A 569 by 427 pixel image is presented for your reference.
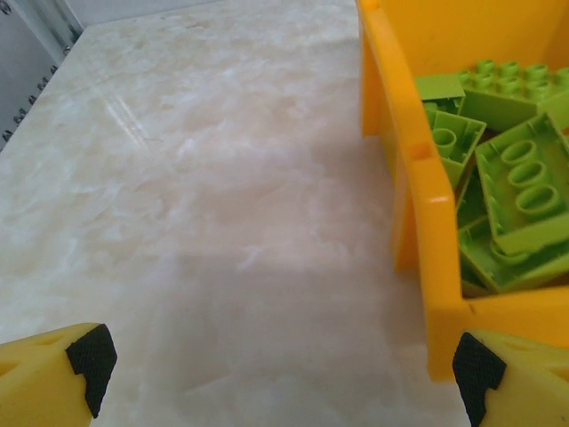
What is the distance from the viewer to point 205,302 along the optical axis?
0.18m

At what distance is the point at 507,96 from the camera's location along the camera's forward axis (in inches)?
6.52

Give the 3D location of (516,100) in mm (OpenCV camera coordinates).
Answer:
(110, -54, 161)

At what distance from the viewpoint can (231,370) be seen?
157 mm

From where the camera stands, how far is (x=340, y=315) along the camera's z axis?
16.1 centimetres

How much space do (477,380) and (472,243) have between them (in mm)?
71

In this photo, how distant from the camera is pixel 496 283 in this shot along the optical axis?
126mm

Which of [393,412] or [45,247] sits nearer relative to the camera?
[393,412]

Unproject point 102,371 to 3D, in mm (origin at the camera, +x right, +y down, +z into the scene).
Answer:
(-46, 41, 91)

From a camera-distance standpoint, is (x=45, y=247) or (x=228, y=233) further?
(x=45, y=247)

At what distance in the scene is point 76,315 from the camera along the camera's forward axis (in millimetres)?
188

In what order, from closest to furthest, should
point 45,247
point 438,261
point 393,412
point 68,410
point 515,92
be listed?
point 68,410, point 438,261, point 393,412, point 515,92, point 45,247

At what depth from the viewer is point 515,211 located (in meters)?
0.13

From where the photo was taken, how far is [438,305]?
0.345ft

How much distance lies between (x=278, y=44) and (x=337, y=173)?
0.16 meters

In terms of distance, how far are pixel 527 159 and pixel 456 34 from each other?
85 mm

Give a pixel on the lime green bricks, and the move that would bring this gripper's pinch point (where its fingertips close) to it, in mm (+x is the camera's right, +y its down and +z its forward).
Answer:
(512,182), offset (91, -47, 42)

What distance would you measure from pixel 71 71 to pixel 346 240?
1.100ft
